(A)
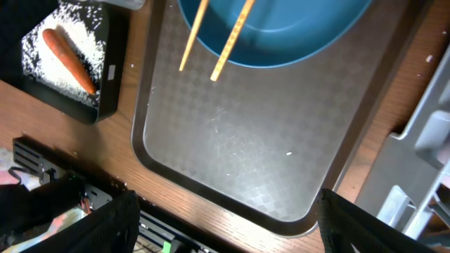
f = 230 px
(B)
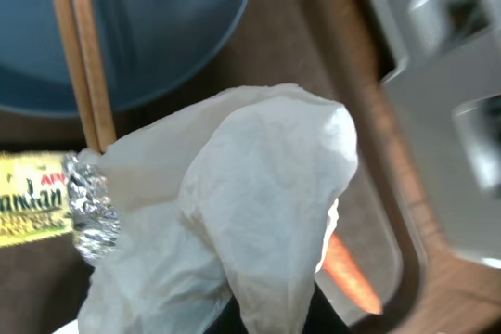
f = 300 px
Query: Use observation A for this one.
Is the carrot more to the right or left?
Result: left
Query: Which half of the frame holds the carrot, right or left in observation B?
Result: right
